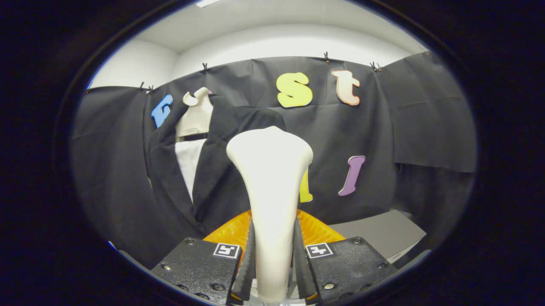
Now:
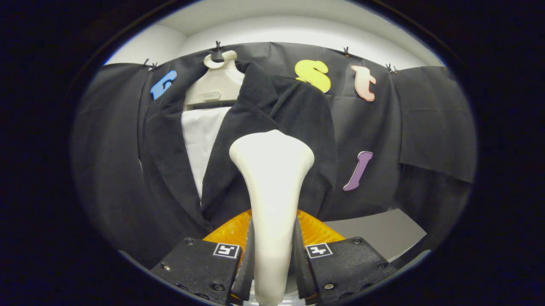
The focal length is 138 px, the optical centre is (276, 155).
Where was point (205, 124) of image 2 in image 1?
[190, 152]
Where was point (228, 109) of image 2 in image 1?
[204, 140]
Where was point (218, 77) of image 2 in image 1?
[197, 112]
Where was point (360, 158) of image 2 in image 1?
[352, 163]
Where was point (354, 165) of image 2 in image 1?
[346, 171]
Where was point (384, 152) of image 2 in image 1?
[378, 154]
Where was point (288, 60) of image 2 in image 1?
[269, 76]
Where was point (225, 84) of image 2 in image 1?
[202, 118]
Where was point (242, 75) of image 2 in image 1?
[212, 110]
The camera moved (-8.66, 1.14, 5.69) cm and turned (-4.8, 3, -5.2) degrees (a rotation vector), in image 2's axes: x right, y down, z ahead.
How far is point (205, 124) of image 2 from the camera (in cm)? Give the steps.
In image 1: (190, 152)
Lens distortion: too large to triangulate
Estimated depth ≈ 19.8 cm
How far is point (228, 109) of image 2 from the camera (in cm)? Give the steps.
In image 1: (204, 140)
Lens distortion: too large to triangulate
Estimated depth ≈ 19.9 cm
